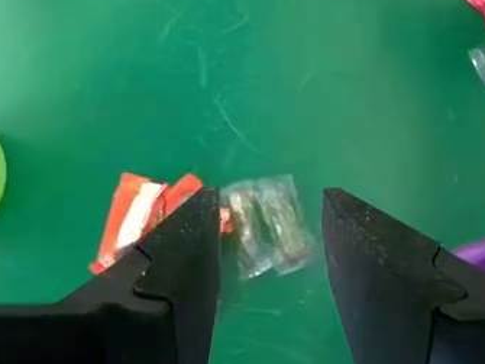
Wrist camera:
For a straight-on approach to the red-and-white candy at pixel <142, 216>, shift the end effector 0.08 m left and 0.14 m down.
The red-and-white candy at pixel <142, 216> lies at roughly 0.37 m from the camera.
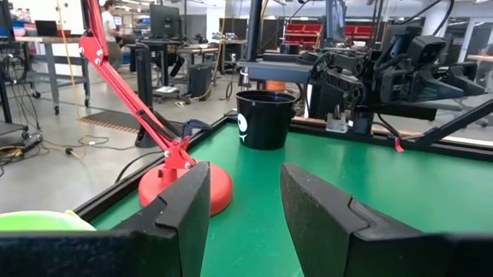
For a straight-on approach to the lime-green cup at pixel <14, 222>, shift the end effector 0.16 m left and 0.08 m down.
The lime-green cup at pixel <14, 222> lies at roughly 0.20 m from the camera.
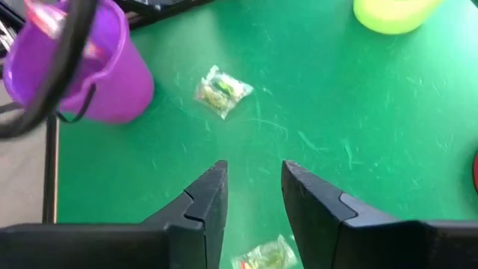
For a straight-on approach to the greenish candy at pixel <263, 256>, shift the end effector 0.02 m right and 0.19 m down.
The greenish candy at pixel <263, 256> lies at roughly 0.30 m from the camera.
